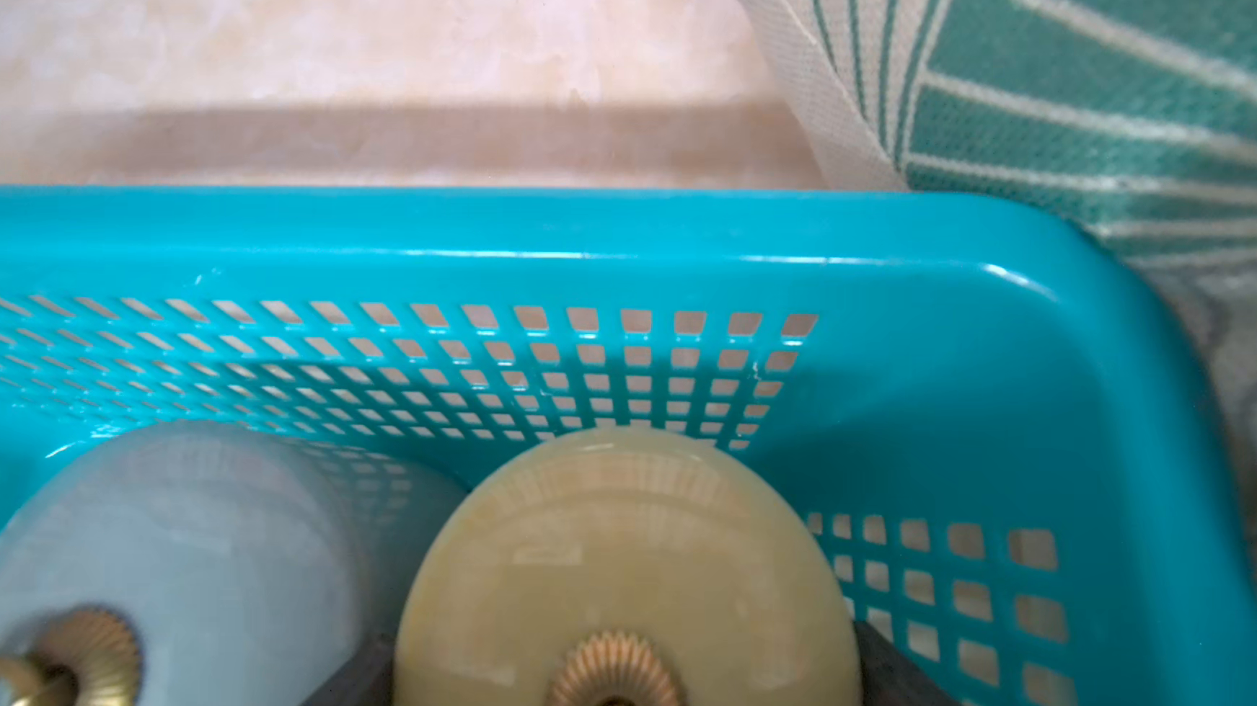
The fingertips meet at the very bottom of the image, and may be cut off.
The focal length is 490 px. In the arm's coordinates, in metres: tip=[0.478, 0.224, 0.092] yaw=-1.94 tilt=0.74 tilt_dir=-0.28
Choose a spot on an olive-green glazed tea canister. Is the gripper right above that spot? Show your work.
Olive-green glazed tea canister: pixel (625, 563)
Spot straight below the gripper: (616, 666)
Gap right in the image ≈ 0.002 m
Gap up in the image ≈ 0.019 m
Image right, in the arm's axes = (cos(yaw), sin(yaw)) = (cos(-1.94), sin(-1.94)) = (-0.361, -0.933)
Image up, in the arm's axes = (-sin(yaw), cos(yaw)) = (0.933, -0.361)
Move = gap right × image right + gap up × image up = 0.002 × (-0.361, -0.933) + 0.019 × (0.933, -0.361) = (0.017, -0.009) m
New position = tip + move = (0.478, 0.224) + (0.017, -0.009) = (0.495, 0.215) m
Length of the move = √(0.017² + (-0.009)²) = 0.019 m
Lined up (within 0.02 m)? 0.019 < 0.02, so yes
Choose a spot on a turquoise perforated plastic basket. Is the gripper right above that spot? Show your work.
Turquoise perforated plastic basket: pixel (595, 240)
Spot straight below the gripper: (616, 666)
Gap right in the image ≈ -0.003 m
Gap up in the image ≈ 0.071 m
Image right, in the arm's axes = (cos(yaw), sin(yaw)) = (cos(-1.94), sin(-1.94)) = (-0.361, -0.933)
Image up, in the arm's axes = (-sin(yaw), cos(yaw)) = (0.933, -0.361)
Move = gap right × image right + gap up × image up = -0.003 × (-0.361, -0.933) + 0.071 × (0.933, -0.361) = (0.067, -0.023) m
New position = tip + move = (0.478, 0.224) + (0.067, -0.023) = (0.545, 0.201) m
Length of the move = √(0.067² + (-0.023)²) = 0.071 m
Lined up (within 0.02 m)? 0.071 ≥ 0.02, so no
